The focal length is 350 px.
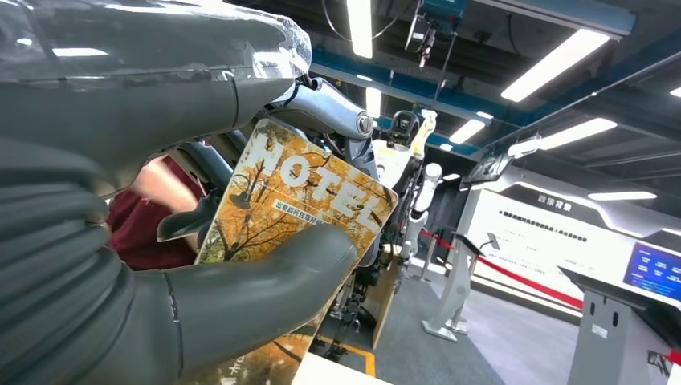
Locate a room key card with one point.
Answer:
(299, 209)

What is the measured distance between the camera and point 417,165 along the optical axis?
152.7cm

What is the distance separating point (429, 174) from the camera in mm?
1495
